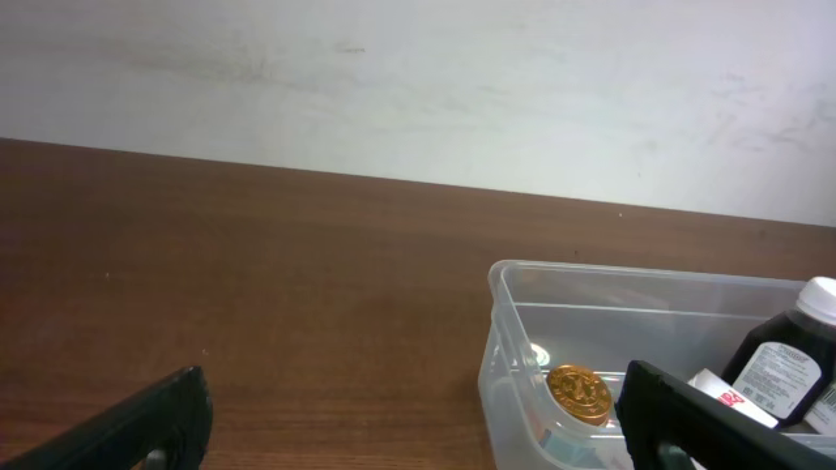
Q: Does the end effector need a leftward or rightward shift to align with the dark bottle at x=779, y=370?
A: That's right.
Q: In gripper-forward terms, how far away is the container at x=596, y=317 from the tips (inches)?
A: About 6.9 inches, forward only.
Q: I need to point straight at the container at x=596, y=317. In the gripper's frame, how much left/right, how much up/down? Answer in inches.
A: The sideways and vertical offset from the gripper's axis to the container at x=596, y=317 is 5.0 inches to the right and 4.5 inches down.
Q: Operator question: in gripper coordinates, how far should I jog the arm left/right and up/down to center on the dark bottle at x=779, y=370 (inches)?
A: Shift 10.1 inches to the right and 5.7 inches down.
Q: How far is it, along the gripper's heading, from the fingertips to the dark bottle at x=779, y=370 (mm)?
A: Around 157 millimeters to go.
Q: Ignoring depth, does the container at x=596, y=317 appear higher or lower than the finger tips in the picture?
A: In the picture, the container at x=596, y=317 appears higher than the finger tips.
